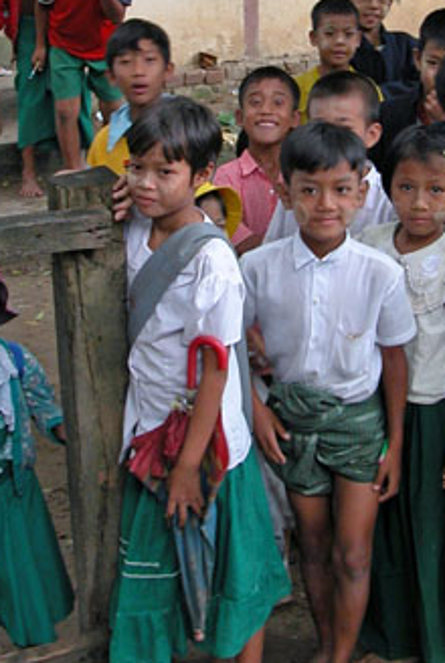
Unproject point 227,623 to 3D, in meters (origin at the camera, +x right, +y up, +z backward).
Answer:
(0.01, -0.61, -3.22)

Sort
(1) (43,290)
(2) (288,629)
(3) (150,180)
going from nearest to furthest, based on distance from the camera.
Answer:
(3) (150,180), (2) (288,629), (1) (43,290)

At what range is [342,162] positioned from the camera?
3.09 metres

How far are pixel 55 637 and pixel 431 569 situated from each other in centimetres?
88

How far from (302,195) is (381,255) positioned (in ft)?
0.71

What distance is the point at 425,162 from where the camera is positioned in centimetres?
322

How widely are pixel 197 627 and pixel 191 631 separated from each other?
0.18ft

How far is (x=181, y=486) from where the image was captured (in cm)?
309

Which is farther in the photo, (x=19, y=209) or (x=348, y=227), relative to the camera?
(x=19, y=209)

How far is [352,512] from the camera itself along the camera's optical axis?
3.31 metres

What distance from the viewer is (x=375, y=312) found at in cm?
317

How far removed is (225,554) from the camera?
320 centimetres

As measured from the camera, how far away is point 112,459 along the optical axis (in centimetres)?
324

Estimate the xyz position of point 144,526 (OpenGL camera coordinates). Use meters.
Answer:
(-0.17, -0.41, -3.21)

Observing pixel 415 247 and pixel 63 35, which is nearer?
pixel 415 247

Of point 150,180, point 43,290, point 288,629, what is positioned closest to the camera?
point 150,180

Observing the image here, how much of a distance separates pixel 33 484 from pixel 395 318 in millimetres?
903

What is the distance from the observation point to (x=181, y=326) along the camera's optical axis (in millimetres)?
3070

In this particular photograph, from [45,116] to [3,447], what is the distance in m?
3.90

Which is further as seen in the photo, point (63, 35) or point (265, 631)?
point (63, 35)

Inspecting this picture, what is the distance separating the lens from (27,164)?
7.18 meters

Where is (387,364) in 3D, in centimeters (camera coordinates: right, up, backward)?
(36, -7, -329)

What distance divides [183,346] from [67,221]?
14.0 inches
